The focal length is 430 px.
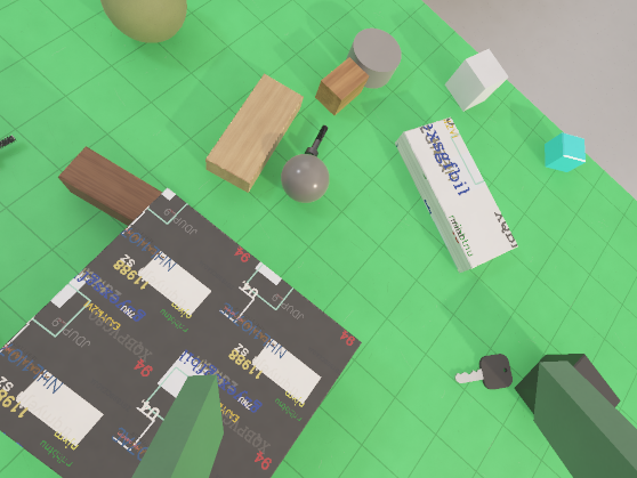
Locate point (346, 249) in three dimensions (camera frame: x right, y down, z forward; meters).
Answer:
(0.024, 0.009, 0.365)

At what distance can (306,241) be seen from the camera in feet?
1.179

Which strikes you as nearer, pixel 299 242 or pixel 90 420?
pixel 90 420

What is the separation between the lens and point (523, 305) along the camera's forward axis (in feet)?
1.275

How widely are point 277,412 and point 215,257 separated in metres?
0.099

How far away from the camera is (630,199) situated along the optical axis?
45.4 cm

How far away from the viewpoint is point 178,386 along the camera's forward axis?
0.787 feet

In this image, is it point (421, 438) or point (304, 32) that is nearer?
point (421, 438)

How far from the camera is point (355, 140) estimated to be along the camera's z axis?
0.396 meters

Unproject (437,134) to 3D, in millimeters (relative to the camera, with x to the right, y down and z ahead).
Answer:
(110, -97, 392)

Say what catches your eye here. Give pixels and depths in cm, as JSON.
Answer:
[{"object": "block", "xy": [107, 186], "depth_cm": 30.6}, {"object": "box", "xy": [146, 346], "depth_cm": 24.2}, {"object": "key", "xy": [490, 372], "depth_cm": 36.0}, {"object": "ball", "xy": [305, 178], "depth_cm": 33.3}, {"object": "bolt", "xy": [316, 142], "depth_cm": 37.7}]

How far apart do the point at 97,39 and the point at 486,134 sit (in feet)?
1.202

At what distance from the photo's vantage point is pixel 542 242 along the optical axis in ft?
1.353

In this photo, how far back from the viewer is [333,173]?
1.253ft

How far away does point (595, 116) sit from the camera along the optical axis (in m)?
1.397

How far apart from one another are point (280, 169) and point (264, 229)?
0.057 m

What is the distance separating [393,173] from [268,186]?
0.116m

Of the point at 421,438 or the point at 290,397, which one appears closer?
the point at 290,397
